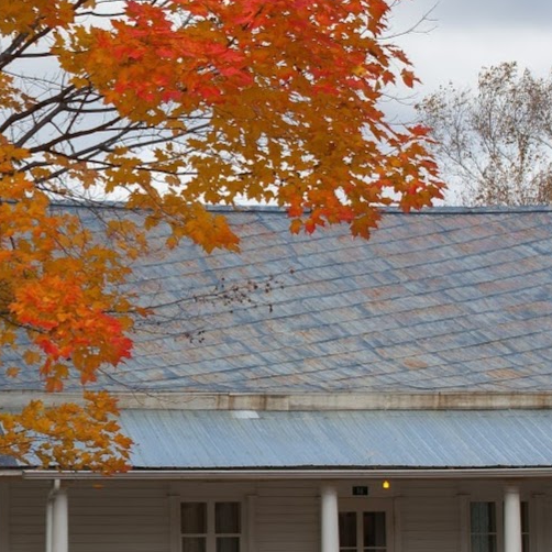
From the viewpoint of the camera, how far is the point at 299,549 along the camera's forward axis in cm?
1976

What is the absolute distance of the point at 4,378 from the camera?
18780mm

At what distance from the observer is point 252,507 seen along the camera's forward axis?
19627 mm

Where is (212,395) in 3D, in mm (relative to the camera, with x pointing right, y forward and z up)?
(-727, 19168, -1373)

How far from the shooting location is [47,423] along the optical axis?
39.5ft

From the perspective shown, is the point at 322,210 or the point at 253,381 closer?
the point at 322,210

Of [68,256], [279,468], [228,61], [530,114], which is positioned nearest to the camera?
[228,61]

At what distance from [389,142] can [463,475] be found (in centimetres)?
774

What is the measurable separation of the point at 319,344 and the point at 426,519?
2492 millimetres

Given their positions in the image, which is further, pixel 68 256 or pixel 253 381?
pixel 253 381

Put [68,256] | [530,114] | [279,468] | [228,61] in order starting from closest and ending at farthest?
[228,61], [68,256], [279,468], [530,114]

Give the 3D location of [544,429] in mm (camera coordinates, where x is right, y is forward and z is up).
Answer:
(3175, 19611, -1812)

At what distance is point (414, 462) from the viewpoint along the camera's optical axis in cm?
1828

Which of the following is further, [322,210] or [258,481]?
[258,481]

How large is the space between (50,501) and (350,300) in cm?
563

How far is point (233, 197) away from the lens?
37.2 ft

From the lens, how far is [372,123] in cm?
1115

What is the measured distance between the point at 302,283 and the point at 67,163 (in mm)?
10110

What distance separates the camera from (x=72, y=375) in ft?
63.0

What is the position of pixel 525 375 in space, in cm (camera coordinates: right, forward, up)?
(307, 2047, -123)

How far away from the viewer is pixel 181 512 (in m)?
19.5

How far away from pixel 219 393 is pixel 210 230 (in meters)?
8.34

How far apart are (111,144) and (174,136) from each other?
0.57 metres
